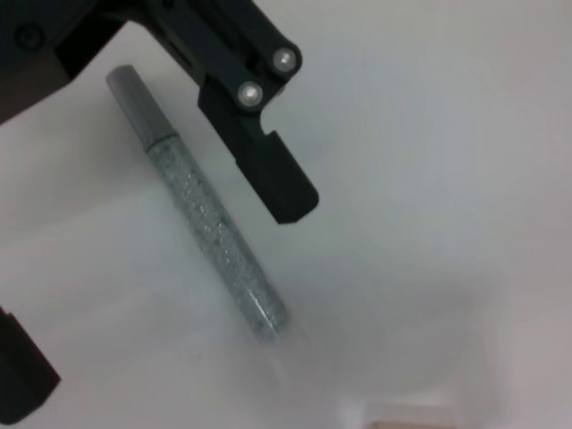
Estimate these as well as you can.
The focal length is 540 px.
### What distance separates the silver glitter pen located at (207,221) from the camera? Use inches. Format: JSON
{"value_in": 7.5}

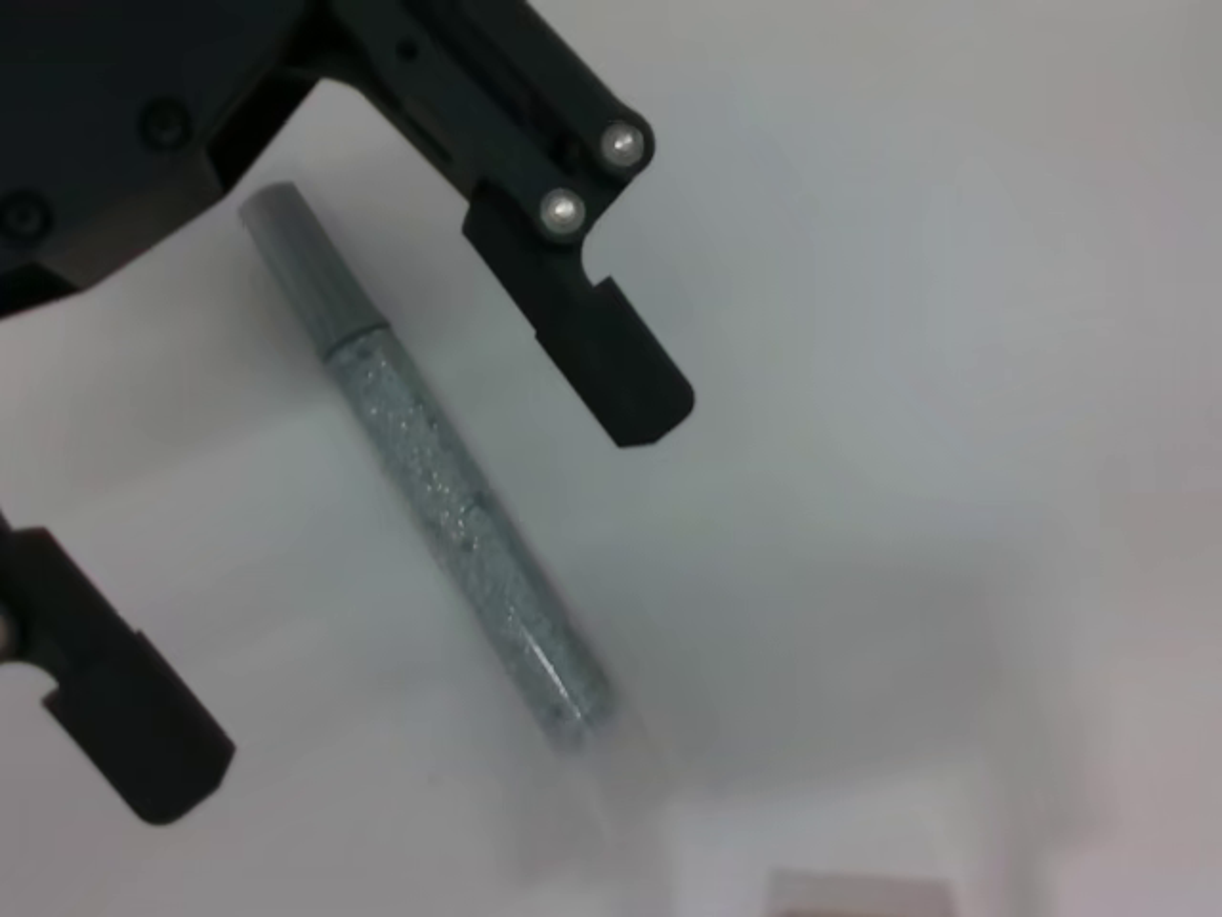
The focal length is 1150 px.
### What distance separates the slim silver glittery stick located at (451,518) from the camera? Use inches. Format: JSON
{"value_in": 7.9}

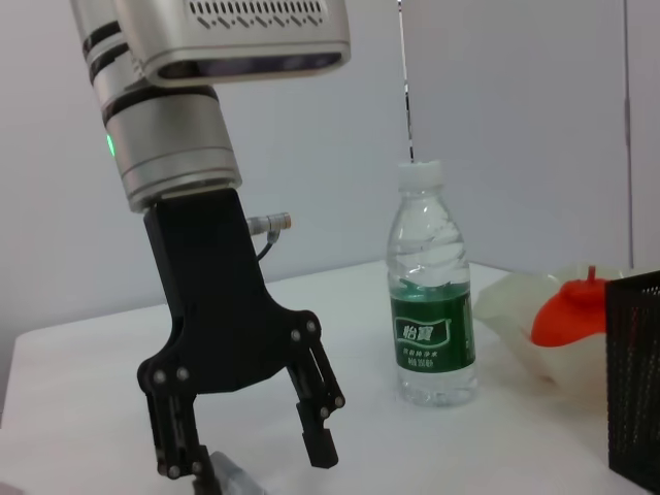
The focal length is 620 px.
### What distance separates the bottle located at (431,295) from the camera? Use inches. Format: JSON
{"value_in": 17.1}

